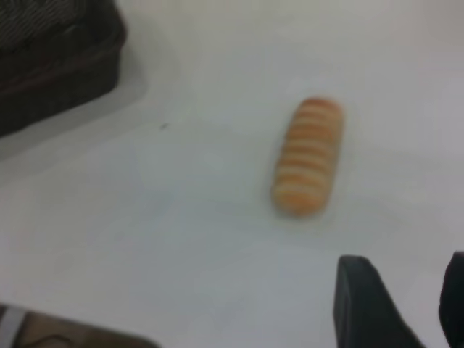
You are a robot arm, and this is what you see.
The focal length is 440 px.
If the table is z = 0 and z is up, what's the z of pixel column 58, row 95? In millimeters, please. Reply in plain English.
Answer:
Pixel column 58, row 95 is 29mm above the table.
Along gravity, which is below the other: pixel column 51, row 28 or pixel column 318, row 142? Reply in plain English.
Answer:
Of pixel column 51, row 28 and pixel column 318, row 142, pixel column 318, row 142 is lower.
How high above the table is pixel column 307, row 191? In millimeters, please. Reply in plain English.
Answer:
Relative to the table, the height of pixel column 307, row 191 is 40mm.
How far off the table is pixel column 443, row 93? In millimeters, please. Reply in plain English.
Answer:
Measured up from the table, pixel column 443, row 93 is at 0mm.
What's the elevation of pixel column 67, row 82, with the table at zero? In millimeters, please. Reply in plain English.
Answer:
Measured up from the table, pixel column 67, row 82 is at 45mm.
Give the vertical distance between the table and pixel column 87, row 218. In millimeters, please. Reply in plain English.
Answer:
Pixel column 87, row 218 is 0mm above the table.
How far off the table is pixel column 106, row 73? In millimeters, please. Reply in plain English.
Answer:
Relative to the table, the height of pixel column 106, row 73 is 35mm.
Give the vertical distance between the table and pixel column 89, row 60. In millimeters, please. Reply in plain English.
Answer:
Pixel column 89, row 60 is 62mm above the table.
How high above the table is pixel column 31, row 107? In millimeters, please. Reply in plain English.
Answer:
Pixel column 31, row 107 is 27mm above the table.
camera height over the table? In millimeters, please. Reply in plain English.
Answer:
The camera is 439mm above the table.
